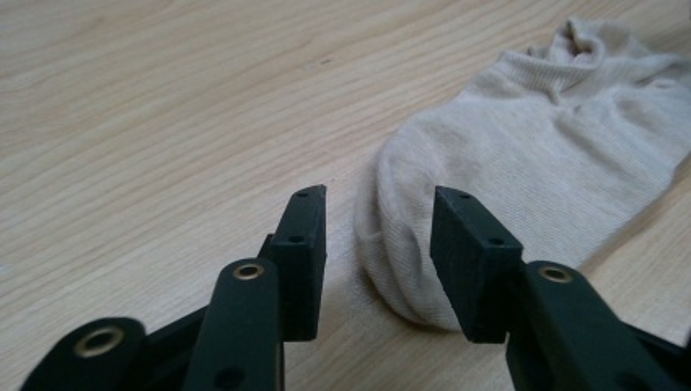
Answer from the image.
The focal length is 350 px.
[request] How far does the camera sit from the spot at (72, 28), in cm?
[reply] 21 centimeters.
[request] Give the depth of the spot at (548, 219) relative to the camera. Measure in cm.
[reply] 11 centimeters.
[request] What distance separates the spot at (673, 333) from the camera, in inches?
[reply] 4 inches.
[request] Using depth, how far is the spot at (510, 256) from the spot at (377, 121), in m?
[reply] 0.11 meters.
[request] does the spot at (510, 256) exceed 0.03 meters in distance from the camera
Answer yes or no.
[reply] Yes.
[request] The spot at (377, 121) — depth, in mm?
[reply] 163 millimeters.
